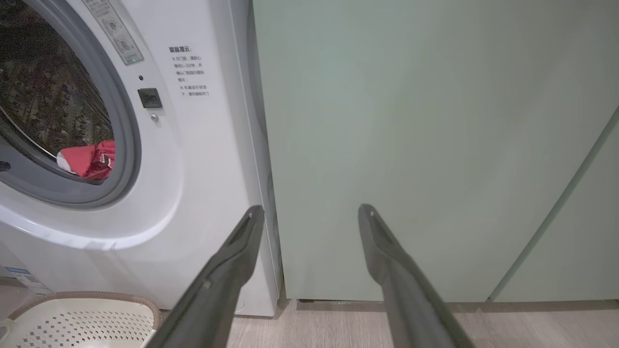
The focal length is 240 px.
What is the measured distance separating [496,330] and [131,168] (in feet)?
2.61

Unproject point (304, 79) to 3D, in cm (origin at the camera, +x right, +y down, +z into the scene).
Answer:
(-0.5, -12.5, 25.6)

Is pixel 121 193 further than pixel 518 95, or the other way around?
pixel 121 193

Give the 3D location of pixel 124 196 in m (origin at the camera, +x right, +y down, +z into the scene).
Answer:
(-0.300, 0.003, 0.377)

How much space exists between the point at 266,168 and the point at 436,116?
0.738 ft

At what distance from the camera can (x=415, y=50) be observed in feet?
0.78

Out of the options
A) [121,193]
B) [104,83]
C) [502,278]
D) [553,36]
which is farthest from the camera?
[502,278]

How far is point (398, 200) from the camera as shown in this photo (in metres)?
0.35

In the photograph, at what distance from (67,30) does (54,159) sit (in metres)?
0.33

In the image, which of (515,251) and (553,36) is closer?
(553,36)

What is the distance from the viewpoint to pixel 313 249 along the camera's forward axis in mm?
411

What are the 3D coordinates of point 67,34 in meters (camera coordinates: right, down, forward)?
(-0.263, -0.175, 0.238)

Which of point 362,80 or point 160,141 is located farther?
point 160,141

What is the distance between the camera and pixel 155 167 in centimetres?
33.6

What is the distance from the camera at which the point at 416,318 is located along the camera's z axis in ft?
0.20

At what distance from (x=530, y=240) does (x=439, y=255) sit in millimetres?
153

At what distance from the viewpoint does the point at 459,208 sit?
0.35 meters

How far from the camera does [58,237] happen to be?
1.386 feet

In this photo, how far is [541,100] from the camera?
259mm

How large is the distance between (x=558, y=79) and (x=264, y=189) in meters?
0.38

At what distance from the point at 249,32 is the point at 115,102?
7.41 inches

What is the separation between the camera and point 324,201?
0.35 metres

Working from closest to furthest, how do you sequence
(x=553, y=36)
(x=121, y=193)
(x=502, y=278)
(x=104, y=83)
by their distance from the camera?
(x=553, y=36)
(x=104, y=83)
(x=121, y=193)
(x=502, y=278)
